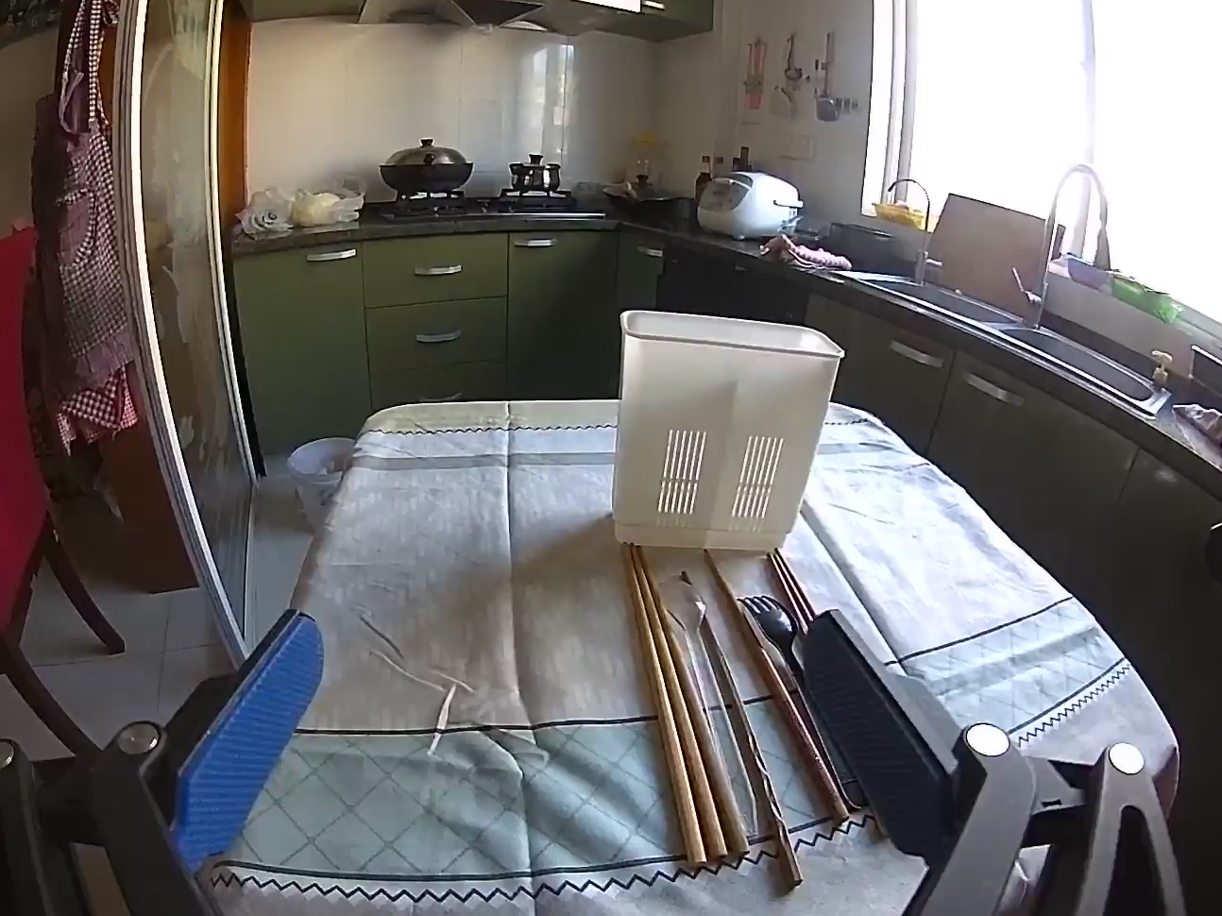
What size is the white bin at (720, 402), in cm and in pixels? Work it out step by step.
Physical span ≈ 16.6 cm
Opposite edges: (721, 548), (733, 319)
Span in the image = √((733 - 721)² + (548 - 319)²) = 229 px
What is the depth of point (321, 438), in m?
1.83
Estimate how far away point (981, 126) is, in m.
1.17
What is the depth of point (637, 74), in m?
2.17
